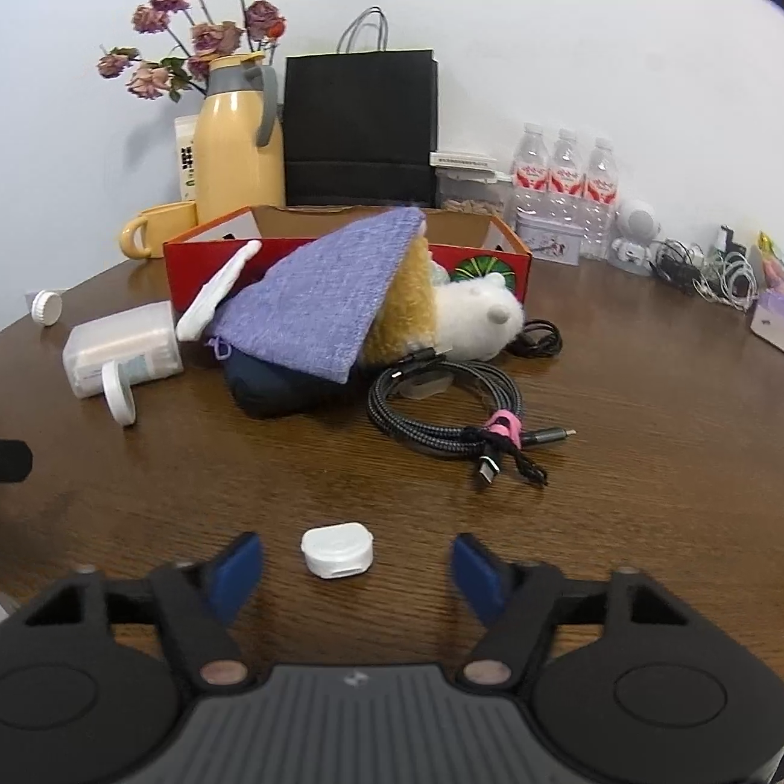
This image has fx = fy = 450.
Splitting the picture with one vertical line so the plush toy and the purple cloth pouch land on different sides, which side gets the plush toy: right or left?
right
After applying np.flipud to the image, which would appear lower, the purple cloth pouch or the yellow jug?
the yellow jug
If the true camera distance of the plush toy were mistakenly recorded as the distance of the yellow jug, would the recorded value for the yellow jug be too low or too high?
too low
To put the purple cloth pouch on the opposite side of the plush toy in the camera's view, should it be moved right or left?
right
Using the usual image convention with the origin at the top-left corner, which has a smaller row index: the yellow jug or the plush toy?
the yellow jug
